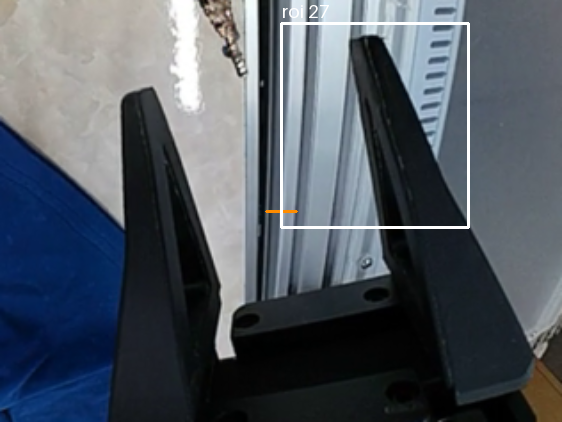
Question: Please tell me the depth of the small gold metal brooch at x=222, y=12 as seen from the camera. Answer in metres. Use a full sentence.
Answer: Looking through the camera, the small gold metal brooch at x=222, y=12 is about 0.097 metres away.

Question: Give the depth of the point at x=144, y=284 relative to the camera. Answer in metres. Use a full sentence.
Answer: The point at x=144, y=284 lies at roughly 0.105 metres from the camera.

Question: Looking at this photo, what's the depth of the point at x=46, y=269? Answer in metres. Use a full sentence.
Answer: The point at x=46, y=269 lies at roughly 0.259 metres from the camera.

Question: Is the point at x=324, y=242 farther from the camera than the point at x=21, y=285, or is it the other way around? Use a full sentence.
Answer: From the camera's viewpoint, the farther of the point at x=324, y=242 and the point at x=21, y=285 is the point at x=324, y=242.

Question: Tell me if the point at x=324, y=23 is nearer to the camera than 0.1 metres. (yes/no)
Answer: no

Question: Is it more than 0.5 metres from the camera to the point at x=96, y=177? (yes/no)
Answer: no

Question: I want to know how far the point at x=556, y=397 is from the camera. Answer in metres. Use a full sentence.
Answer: Along the camera's viewing axis, the point at x=556, y=397 is 1.293 metres out.

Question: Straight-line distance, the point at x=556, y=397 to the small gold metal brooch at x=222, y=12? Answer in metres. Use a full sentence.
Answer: Measured point to point, the point at x=556, y=397 and the small gold metal brooch at x=222, y=12 are 1.556 metres apart.

